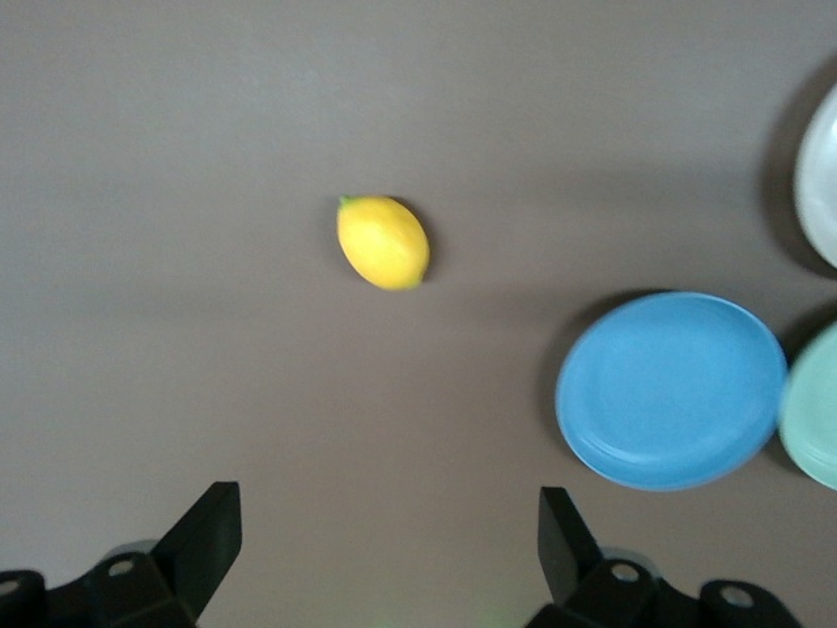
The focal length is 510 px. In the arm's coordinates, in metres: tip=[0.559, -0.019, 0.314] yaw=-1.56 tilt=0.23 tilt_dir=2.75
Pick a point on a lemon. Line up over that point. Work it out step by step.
Lemon: pixel (382, 238)
Spot straight below the gripper: (442, 285)
Error right in the picture ≈ -0.043 m
Error up in the picture ≈ 0.050 m
Picture right, in the arm's axes = (cos(yaw), sin(yaw)) = (cos(-1.56), sin(-1.56)) = (0.011, -1.000)
Picture up, in the arm's axes = (-sin(yaw), cos(yaw)) = (1.000, 0.011)
Move = error right × picture right + error up × picture up = -0.043 × (0.011, -1.000) + 0.050 × (1.000, 0.011) = (0.050, 0.044) m
Goal = tip + move = (0.559, -0.019) + (0.050, 0.044) = (0.609, 0.025) m
Distance to move = √(0.050² + 0.044²) = 0.067 m
Lined up to begin with (within 0.02 m)? 0.067 ≥ 0.02, so no
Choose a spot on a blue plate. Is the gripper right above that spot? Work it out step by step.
Blue plate: pixel (670, 389)
Spot straight below the gripper: (442, 285)
Error right in the picture ≈ 0.212 m
Error up in the picture ≈ -0.099 m
Picture right, in the arm's axes = (cos(yaw), sin(yaw)) = (cos(-1.56), sin(-1.56)) = (0.011, -1.000)
Picture up, in the arm's axes = (-sin(yaw), cos(yaw)) = (1.000, 0.011)
Move = error right × picture right + error up × picture up = 0.212 × (0.011, -1.000) + (-0.099) × (1.000, 0.011) = (-0.097, -0.213) m
Goal = tip + move = (0.559, -0.019) + (-0.097, -0.213) = (0.462, -0.232) m
Distance to move = √((-0.097)² + (-0.213)²) = 0.234 m
Lined up (within 0.02 m)? 0.234 ≥ 0.02, so no
